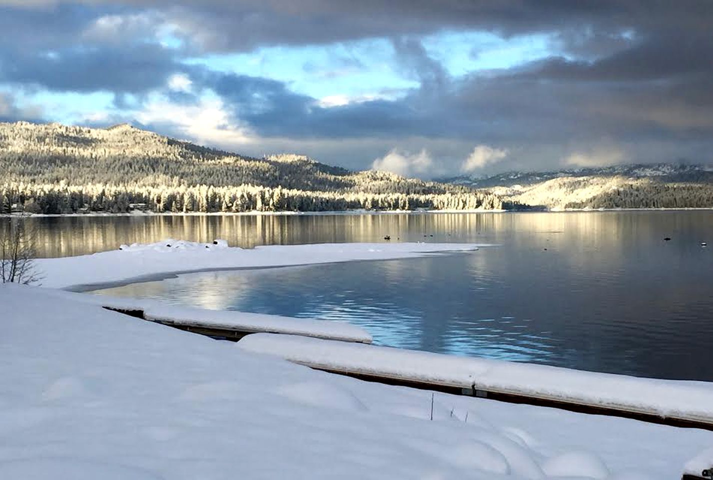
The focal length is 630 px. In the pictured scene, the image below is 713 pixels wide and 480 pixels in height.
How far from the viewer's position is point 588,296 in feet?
125

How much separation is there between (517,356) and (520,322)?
7.29 m

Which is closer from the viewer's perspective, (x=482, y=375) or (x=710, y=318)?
(x=482, y=375)

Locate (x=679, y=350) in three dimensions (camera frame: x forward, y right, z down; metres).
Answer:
(24.12, 12.38, 4.24)

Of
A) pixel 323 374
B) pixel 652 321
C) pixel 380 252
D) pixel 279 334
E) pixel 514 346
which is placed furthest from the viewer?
pixel 380 252

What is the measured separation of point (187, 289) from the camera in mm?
39594

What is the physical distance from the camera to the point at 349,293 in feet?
128

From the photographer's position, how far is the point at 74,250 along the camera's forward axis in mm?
72500

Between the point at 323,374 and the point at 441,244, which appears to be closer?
the point at 323,374

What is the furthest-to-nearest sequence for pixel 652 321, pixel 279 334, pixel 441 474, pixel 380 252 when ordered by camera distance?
pixel 380 252, pixel 652 321, pixel 279 334, pixel 441 474

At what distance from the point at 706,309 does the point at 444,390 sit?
26811 millimetres

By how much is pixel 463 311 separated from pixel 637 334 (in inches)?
336

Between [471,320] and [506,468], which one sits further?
[471,320]

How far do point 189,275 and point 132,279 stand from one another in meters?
4.40

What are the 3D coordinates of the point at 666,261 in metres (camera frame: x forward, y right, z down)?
(58.44, 28.78, 2.02)

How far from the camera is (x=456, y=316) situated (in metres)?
31.3

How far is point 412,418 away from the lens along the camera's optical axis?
363 inches

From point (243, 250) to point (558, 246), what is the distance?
40.7m

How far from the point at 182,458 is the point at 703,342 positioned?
24678 millimetres

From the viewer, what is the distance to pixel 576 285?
141ft

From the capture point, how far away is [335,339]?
16.0 metres

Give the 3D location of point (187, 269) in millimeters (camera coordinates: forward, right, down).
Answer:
(50000, -13435, 2362)

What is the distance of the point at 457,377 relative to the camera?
1205cm
